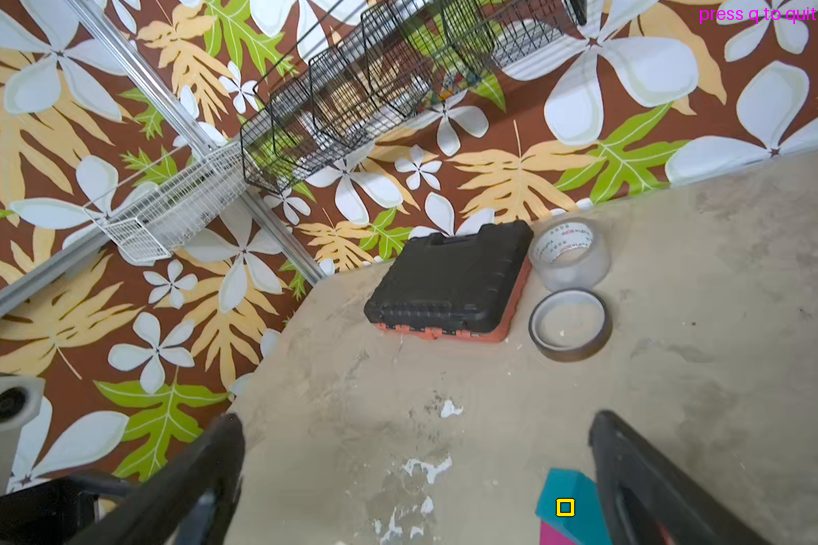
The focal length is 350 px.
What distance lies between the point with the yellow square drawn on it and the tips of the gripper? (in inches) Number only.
7.1
